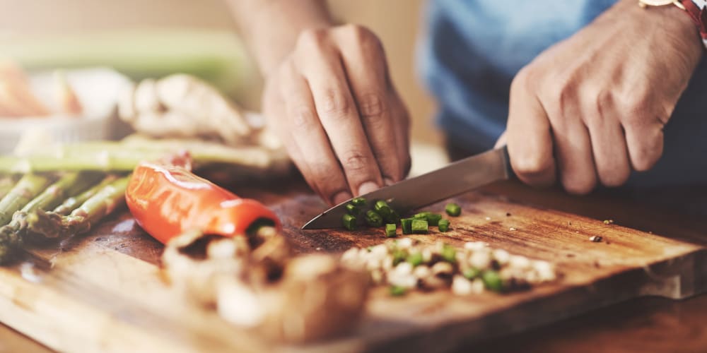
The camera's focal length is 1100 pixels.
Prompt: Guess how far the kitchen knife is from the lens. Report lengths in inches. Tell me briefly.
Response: Depth: 25.1 inches.

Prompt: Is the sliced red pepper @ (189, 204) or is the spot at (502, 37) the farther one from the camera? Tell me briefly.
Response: My answer is the spot at (502, 37).

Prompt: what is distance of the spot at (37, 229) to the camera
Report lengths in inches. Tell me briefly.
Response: 22.9 inches from the camera.

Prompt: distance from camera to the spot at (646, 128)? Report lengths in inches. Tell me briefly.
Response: Approximately 24.6 inches.

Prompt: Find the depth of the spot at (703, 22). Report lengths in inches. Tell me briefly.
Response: Its depth is about 24.2 inches.

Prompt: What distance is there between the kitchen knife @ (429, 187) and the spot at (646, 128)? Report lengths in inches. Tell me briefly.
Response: It comes to 5.0 inches.

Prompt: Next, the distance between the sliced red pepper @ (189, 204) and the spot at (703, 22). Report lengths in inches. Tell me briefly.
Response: The distance is about 11.9 inches.

